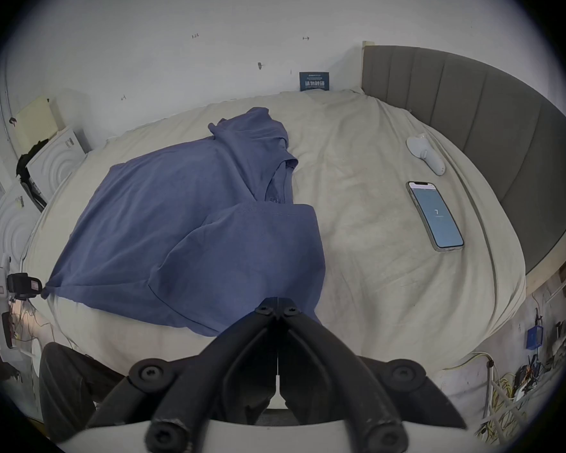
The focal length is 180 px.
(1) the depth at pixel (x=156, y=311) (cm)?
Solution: Somewhere near 17.2 cm.
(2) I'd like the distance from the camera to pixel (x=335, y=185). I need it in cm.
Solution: Around 29.5 cm.
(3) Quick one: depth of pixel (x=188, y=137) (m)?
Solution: It's roughly 0.492 m from the lens.
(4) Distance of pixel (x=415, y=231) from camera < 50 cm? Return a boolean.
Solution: True
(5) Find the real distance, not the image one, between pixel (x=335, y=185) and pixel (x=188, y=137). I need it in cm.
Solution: My estimate is 49.1 cm.
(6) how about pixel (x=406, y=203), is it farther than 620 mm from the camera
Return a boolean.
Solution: False
